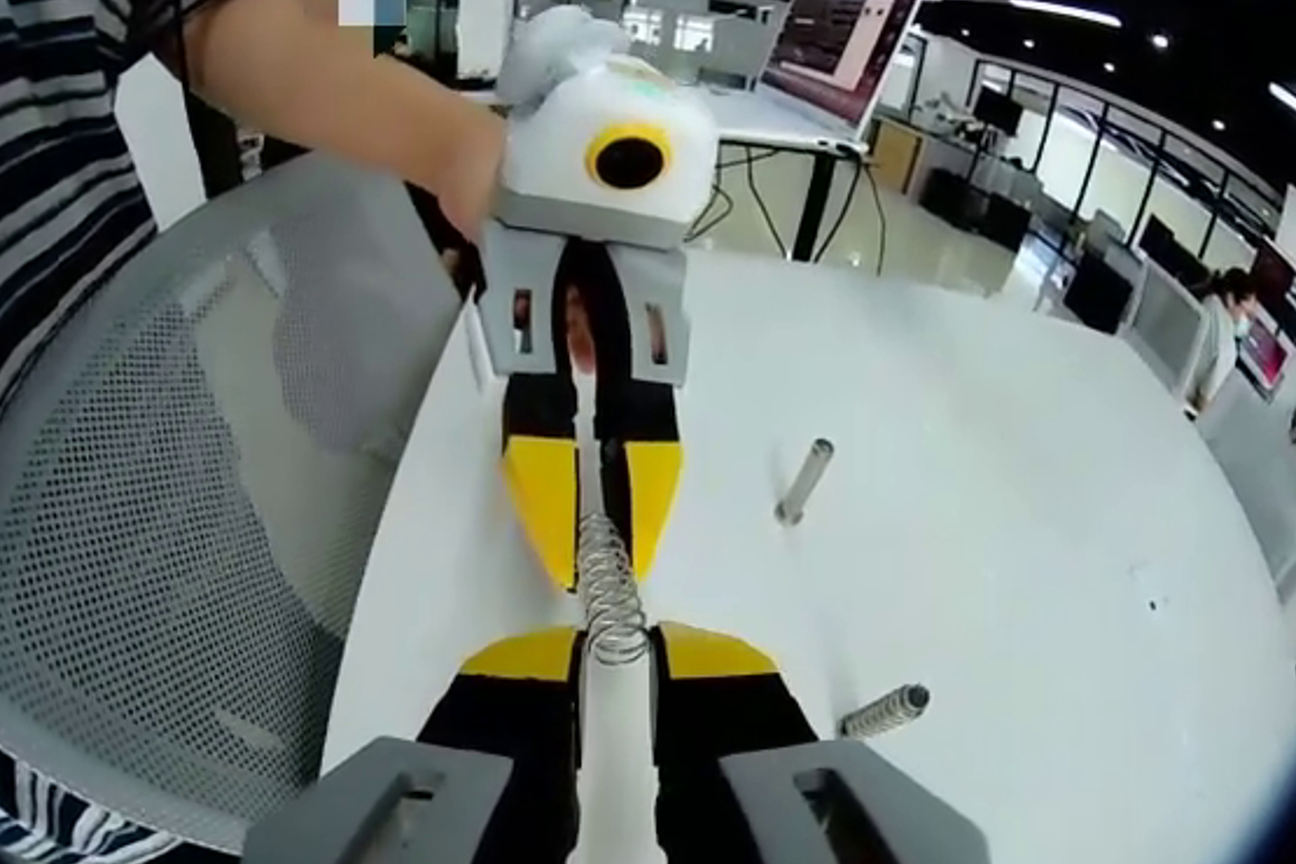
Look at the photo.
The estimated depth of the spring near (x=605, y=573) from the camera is 5 in.
